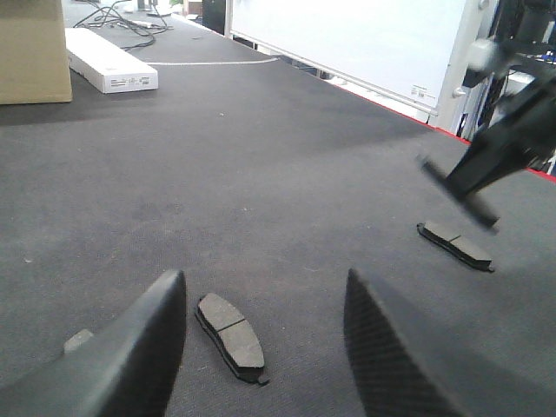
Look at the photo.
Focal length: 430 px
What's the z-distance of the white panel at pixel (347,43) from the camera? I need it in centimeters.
About 132.2 centimeters.
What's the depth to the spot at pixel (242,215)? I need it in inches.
I'd estimate 24.0 inches.
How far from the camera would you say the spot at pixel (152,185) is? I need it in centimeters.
I'd say 65.9 centimeters.
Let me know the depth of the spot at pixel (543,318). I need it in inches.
About 19.1 inches.
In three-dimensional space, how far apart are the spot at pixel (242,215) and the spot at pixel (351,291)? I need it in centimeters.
Best guess: 49.8 centimeters.
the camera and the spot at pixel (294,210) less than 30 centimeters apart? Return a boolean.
False
